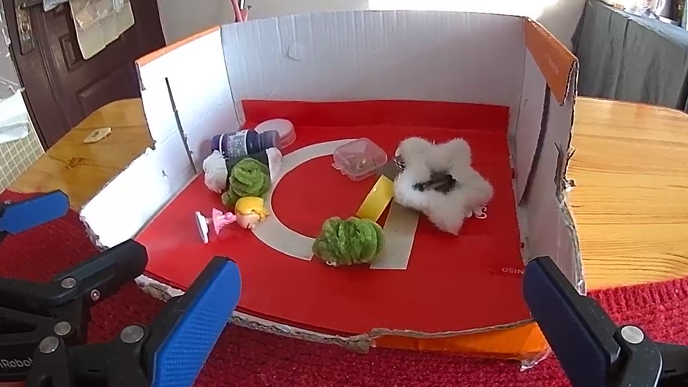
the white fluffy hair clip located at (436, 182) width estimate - 0.064 meters.
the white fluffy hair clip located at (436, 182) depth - 0.210 meters.
